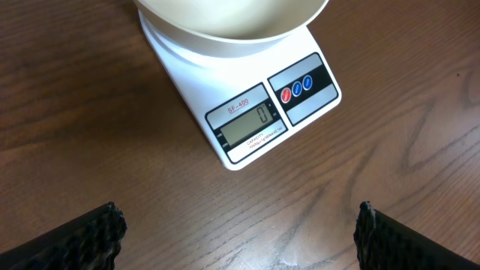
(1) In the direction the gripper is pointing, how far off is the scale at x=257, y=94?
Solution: 16.0 cm.
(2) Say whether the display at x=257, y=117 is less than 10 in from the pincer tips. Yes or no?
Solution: Yes.
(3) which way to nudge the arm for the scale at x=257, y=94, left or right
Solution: Right.
